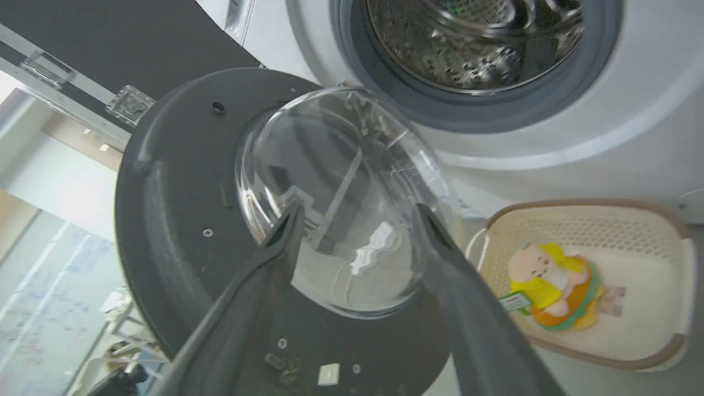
I want the one farther from the camera, point (363, 39) or point (637, 66).
Point (363, 39).
Taking depth into account, what's the distance between point (363, 39) and point (636, 67)?
33.1 cm.
what is distance of point (646, 83) to the camera
23.7 cm.
how far away is point (636, 67) from the camera in this shot
23.2 cm.
